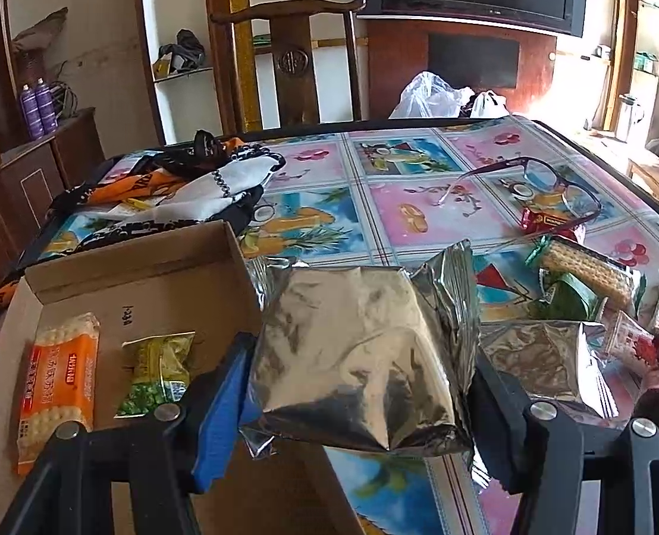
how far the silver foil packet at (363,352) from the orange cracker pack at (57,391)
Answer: ~8.0 in
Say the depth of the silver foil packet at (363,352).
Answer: ~4.0 in
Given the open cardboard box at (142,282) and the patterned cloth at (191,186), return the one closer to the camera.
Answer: the open cardboard box
